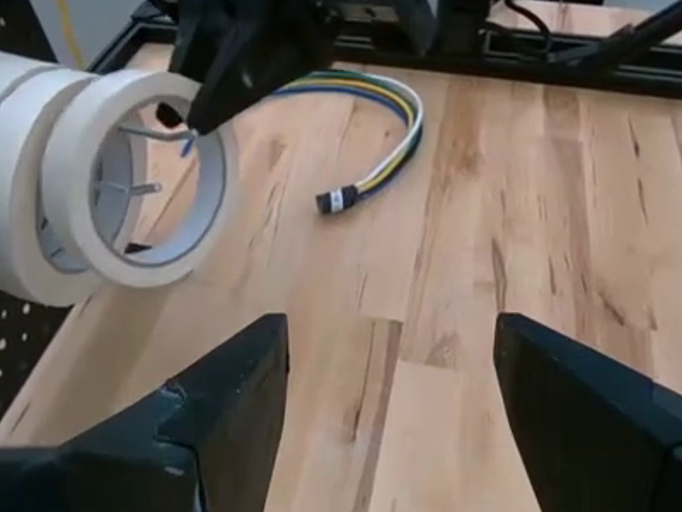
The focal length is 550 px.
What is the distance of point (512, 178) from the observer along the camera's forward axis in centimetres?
49.4

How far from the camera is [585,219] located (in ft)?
1.506

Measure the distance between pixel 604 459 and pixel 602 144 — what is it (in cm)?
51.5

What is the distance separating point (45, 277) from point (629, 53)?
55.5cm

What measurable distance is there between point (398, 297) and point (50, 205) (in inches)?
9.88

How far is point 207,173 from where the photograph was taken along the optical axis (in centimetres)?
29.6

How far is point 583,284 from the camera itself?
0.417m

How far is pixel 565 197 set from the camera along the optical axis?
1.561 feet

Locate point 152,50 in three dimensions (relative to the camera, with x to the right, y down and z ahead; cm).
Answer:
(-22.4, -24.4, 65.3)

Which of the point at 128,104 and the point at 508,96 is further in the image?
the point at 508,96

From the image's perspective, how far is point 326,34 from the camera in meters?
0.272

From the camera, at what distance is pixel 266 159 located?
0.520m

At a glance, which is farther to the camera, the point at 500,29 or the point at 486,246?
the point at 500,29

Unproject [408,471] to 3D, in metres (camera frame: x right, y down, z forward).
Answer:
(0.041, 0.130, 0.334)

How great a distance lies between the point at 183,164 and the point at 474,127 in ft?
0.931

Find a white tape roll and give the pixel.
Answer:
[145, 178]

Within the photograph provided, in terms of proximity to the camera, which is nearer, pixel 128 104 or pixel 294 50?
pixel 128 104

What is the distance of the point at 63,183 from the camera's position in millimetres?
232
